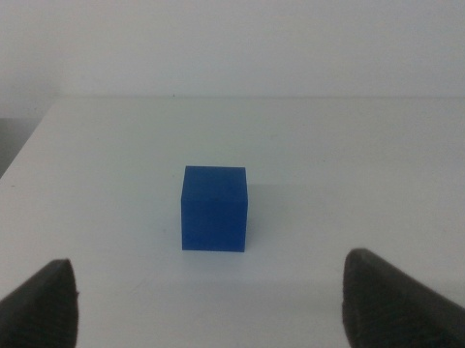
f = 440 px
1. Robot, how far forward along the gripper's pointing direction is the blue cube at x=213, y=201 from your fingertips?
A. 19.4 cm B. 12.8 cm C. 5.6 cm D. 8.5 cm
A. 19.4 cm
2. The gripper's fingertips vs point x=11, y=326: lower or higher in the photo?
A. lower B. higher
B. higher
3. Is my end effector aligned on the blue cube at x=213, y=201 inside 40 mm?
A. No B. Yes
A. No
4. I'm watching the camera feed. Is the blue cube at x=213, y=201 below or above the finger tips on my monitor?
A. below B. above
B. above
